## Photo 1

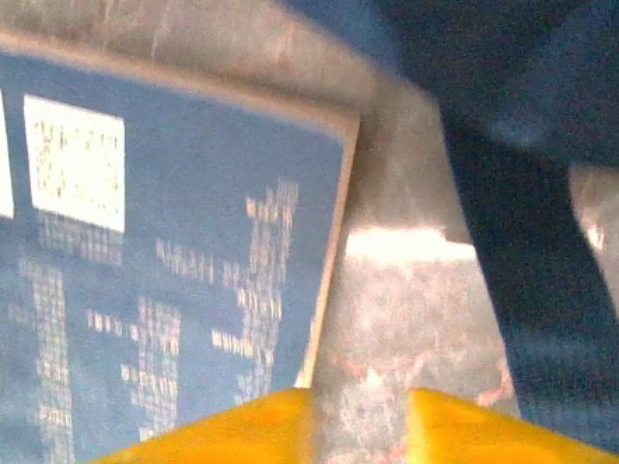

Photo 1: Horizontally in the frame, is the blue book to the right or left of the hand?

left

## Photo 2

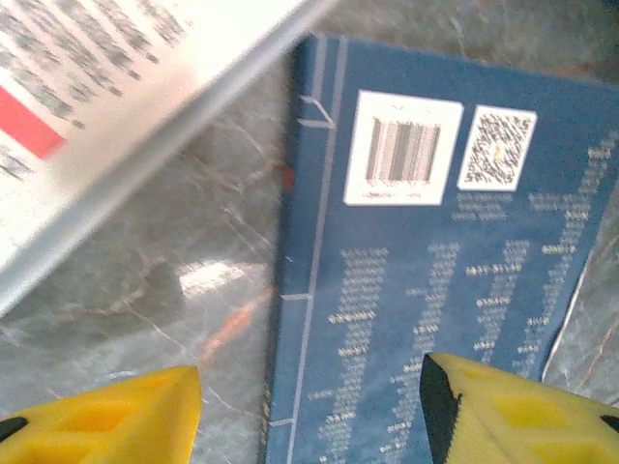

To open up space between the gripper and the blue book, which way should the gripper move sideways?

left

